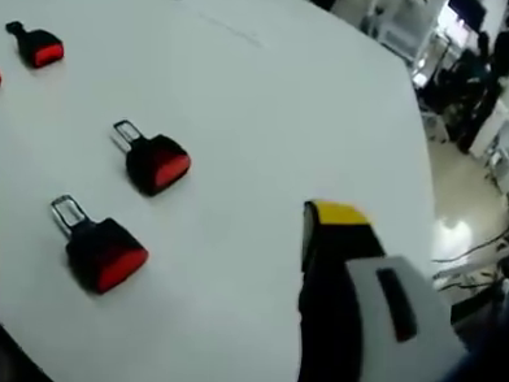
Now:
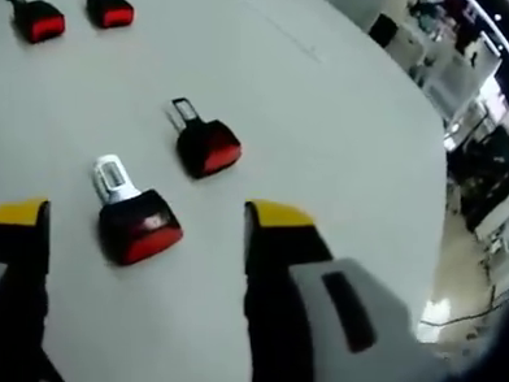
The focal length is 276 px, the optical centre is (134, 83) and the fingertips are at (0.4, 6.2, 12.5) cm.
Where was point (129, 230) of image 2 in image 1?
[97, 260]
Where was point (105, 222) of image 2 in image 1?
[74, 256]
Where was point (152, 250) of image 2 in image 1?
[123, 274]
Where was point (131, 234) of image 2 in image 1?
[100, 263]
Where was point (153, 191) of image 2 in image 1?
[110, 219]
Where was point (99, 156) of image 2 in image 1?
[54, 196]
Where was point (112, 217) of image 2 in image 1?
[78, 251]
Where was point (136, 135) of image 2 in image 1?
[85, 167]
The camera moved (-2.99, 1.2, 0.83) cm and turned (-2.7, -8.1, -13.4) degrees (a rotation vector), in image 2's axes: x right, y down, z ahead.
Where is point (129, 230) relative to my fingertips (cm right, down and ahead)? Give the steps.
Match in image 1: (97, 260)
Lens distortion: too large to triangulate
Estimated depth ≈ 16.8 cm
Right of the camera ≈ -0.4 cm
Down from the camera ≈ 10.0 cm
Offset = (right, down, depth) − fingertips = (-0.4, 10.0, 16.8) − (0.4, 6.2, 12.5) = (-0.8, 3.8, 4.3) cm
If I closed now, would that point be between the fingertips? no
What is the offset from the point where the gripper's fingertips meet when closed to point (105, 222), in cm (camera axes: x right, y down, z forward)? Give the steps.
Match in image 1: (74, 256)
Lens distortion: too large to triangulate
Estimated depth ≈ 17.9 cm
Right of the camera ≈ -2.1 cm
Down from the camera ≈ 10.0 cm
Offset = (right, down, depth) − fingertips = (-2.1, 10.0, 17.9) − (0.4, 6.2, 12.5) = (-2.5, 3.8, 5.4) cm
If I closed now, would that point be between the fingertips? no
